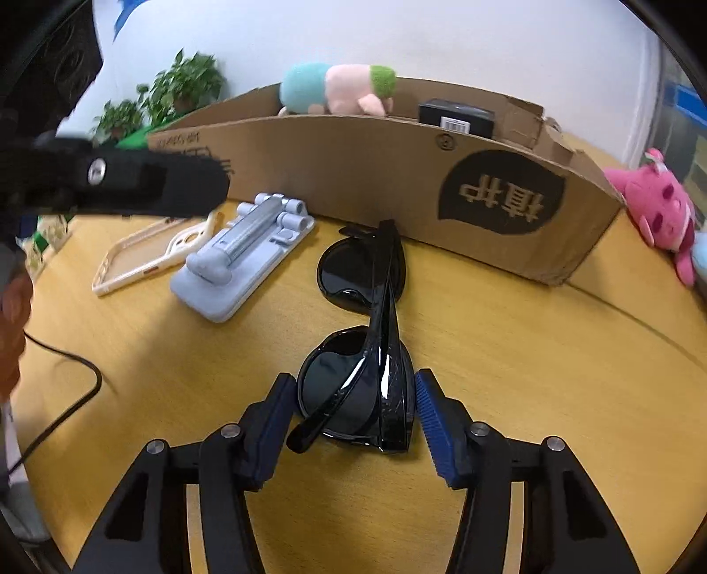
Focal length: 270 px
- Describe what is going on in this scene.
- A gripper with two dark jaws is positioned around a pair of folded black sunglasses on a yellowish wooden table. Behind the sunglasses are a pale folding stand, a phone-case-like frame and an open cardboard box with a soft toy at its top. Green leaves show at the back left, and a pink plush toy sits on the right.
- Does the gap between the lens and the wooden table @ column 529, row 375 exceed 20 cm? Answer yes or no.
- No
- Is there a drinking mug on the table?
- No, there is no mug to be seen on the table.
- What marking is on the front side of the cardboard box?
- A dark patch with upside-down Chinese characters
